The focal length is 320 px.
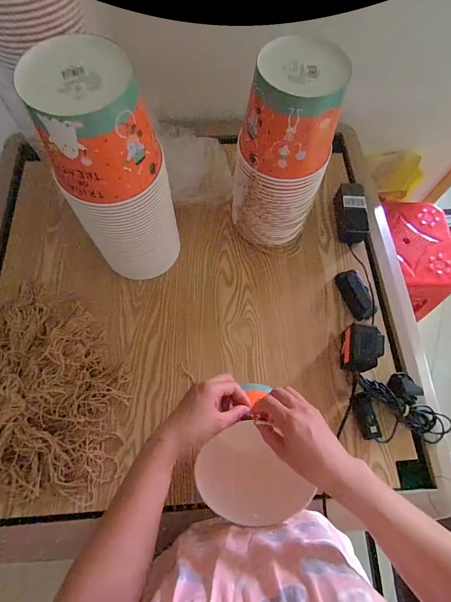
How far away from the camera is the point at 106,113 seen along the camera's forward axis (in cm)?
35.5

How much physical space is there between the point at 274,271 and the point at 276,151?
273mm

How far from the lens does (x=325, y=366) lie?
633mm

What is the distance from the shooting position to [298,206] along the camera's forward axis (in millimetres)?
618

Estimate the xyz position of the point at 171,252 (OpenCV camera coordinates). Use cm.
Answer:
(-11.3, -10.1, 67.5)

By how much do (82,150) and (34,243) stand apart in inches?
16.21

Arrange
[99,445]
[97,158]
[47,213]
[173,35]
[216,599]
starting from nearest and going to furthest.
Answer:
[216,599] < [97,158] < [99,445] < [173,35] < [47,213]

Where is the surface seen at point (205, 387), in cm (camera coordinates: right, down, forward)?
(-2.5, 10.8, 40.6)

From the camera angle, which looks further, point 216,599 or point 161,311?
point 161,311

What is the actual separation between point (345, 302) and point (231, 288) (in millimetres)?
241

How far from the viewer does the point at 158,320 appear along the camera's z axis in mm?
659

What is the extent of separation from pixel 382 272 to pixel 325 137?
1.160ft

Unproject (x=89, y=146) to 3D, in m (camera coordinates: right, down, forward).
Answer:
(-0.158, -0.181, 0.377)

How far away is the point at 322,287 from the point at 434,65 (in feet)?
3.603

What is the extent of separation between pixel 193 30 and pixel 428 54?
1025 mm

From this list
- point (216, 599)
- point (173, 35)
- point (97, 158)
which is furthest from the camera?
point (173, 35)

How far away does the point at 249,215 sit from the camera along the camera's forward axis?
2.109ft

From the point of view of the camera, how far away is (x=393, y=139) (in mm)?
1385

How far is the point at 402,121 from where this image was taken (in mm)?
1328

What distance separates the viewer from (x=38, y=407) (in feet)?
1.786

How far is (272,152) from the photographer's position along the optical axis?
0.496 metres

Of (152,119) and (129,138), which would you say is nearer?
(129,138)

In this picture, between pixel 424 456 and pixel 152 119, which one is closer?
pixel 424 456
